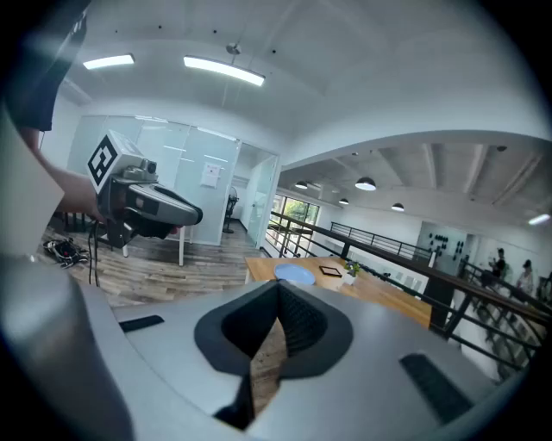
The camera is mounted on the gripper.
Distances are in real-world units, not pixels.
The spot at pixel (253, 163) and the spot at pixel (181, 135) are 2.82 metres apart.
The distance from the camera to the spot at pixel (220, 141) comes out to 2.34 metres.
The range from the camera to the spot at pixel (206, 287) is 1.41 metres.
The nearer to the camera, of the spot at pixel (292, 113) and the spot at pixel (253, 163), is the spot at pixel (292, 113).
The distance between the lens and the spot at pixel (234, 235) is 3.77 metres.
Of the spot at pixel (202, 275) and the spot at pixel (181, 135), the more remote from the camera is the spot at pixel (181, 135).
